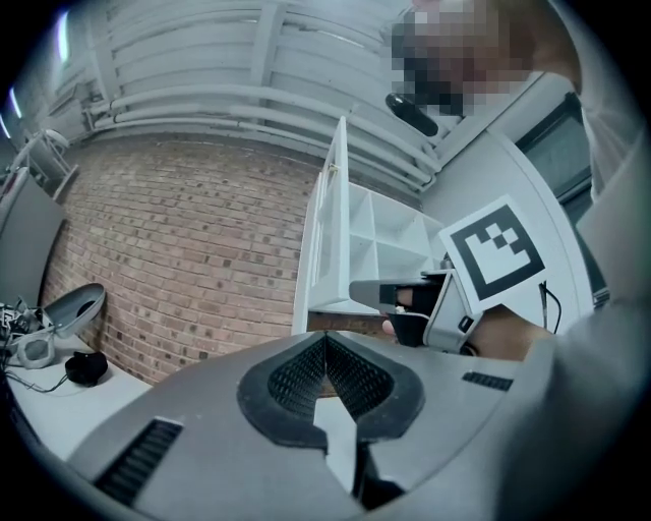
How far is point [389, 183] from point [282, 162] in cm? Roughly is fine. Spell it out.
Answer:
one hundred thirteen centimetres
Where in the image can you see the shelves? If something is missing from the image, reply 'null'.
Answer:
[398, 239]
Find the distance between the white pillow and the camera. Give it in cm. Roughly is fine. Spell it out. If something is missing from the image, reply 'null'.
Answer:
null
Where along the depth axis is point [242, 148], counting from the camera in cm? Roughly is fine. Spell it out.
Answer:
one hundred one centimetres
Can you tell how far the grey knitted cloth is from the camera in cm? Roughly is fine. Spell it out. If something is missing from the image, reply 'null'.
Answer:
null
